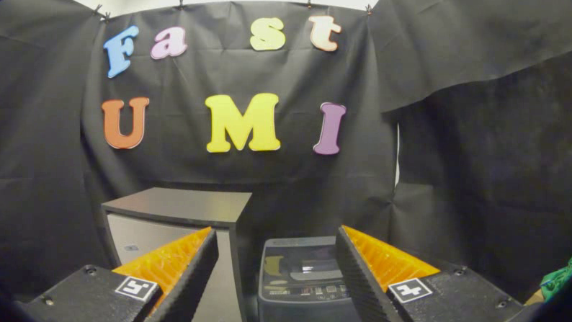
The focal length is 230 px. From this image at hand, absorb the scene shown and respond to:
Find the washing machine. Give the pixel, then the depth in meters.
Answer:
(307, 304), 0.483 meters

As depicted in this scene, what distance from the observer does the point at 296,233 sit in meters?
1.03

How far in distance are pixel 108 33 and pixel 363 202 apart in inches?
67.78

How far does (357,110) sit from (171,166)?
0.90m

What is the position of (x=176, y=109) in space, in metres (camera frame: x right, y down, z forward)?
(-0.484, -0.253, 0.915)

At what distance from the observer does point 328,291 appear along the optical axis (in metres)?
0.52

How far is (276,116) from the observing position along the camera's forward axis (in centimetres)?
96.5

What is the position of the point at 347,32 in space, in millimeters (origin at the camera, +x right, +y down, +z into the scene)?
(313, -726, 953)

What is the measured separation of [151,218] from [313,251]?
539mm

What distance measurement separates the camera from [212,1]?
33.77 inches

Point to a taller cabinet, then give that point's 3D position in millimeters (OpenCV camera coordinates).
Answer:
(223, 287), at (-153, 370, 486)

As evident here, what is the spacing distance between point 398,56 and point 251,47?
67.6cm

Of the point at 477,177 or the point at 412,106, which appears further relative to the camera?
the point at 412,106

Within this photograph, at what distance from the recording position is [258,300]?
509 mm

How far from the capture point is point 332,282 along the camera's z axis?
0.56m

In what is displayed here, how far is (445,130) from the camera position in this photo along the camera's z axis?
0.72 m

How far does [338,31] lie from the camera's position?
0.94 metres

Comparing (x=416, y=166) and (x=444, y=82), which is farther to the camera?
(x=416, y=166)
